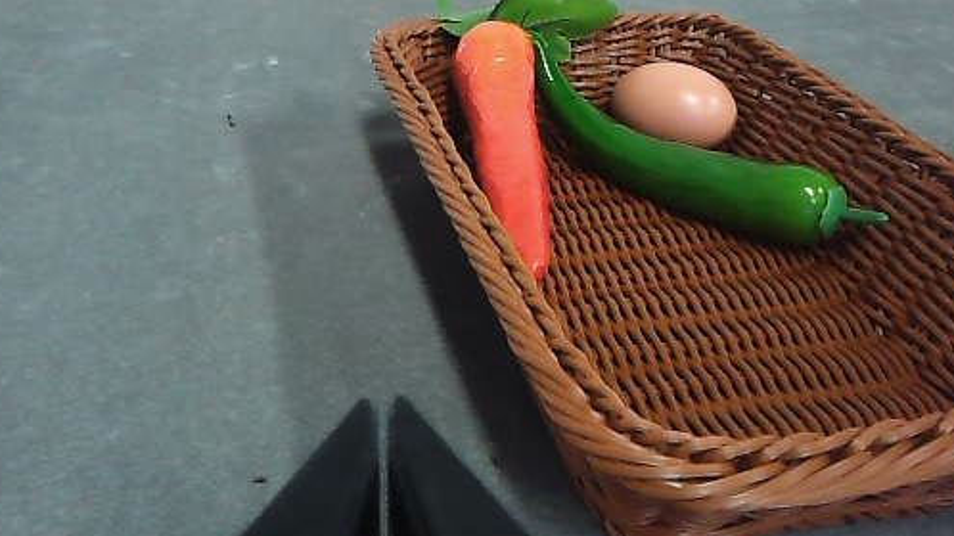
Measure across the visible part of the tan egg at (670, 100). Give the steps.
Real size ~ 5.8 cm
Edge pixels: (614, 86), (735, 117)
Apparent size = sqrt((735 - 614)**2 + (117 - 86)**2) = 125 px
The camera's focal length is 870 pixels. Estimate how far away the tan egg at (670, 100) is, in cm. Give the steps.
Distance = focal length * real size / apparent size = 870 * 5.8 / 125 = 40.4 cm
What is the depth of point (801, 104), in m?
0.393
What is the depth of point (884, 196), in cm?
34.2
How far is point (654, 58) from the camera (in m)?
0.458
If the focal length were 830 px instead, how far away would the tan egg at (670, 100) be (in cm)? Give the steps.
Distance = focal length * real size / apparent size = 830 * 5.8 / 125 = 38.5 cm
